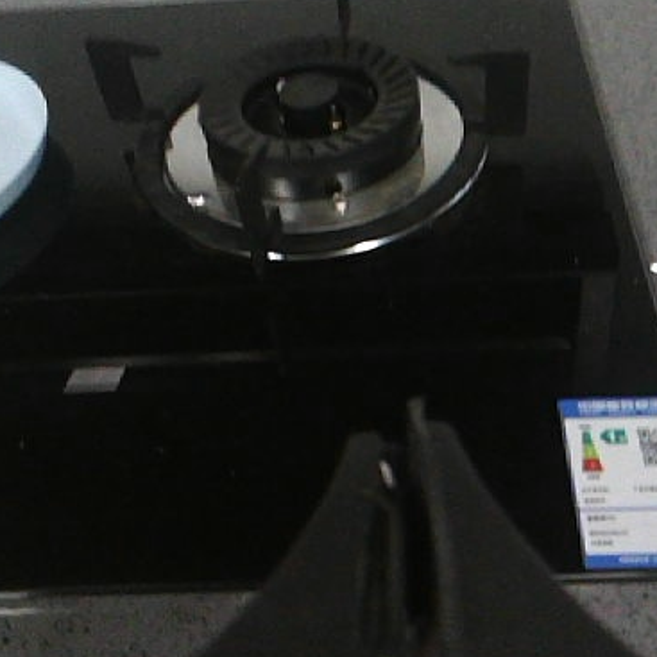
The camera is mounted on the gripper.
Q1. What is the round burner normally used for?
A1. It is used to heat pots and pans for cooking.

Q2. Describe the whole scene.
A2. A glossy black cooktop is set into a speckled grey counter, with a round burner near the top of the view. Part of a light blue round item shows at the left edge, and a blue and white sticker is on the right. Dark gripper fingers reach in from the bottom.

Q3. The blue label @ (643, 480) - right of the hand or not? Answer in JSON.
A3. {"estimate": true}

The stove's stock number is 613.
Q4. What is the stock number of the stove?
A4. The stove's stock number is 613.

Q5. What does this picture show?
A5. It shows a black gas stove top with a round burner, seen from above a dark gripper.

